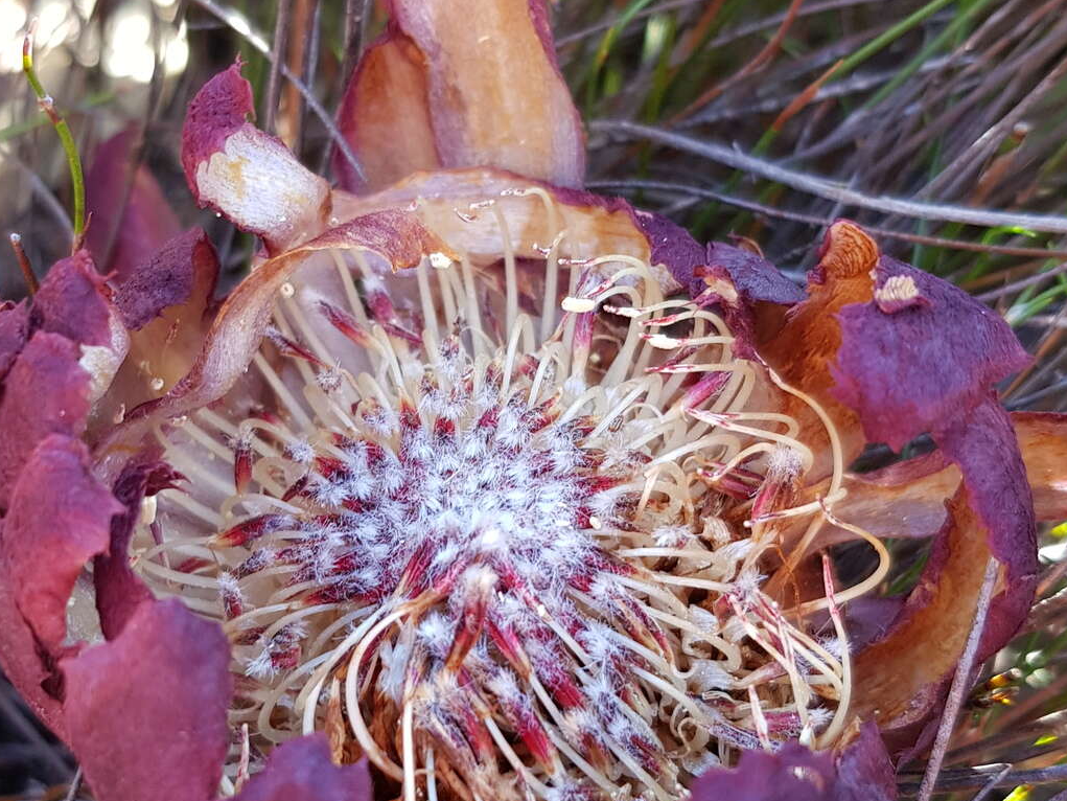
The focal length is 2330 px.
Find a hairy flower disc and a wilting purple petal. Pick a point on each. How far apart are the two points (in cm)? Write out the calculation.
Hairy flower disc: pixel (507, 554), depth ~ 16.7 cm
Wilting purple petal: pixel (956, 577), depth ~ 16.1 cm
Gap in the image plane ~ 3.1 cm
Depth gap = 16.7 - 16.1 = 0.6 cm
Total distance = sqrt(gap in the image plane**2 + depth gap**2) = sqrt(3.1**2 + 0.6**2) = 3.2 cm
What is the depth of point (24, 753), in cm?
19.8
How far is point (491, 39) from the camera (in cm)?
17.3
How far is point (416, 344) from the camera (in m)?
0.18
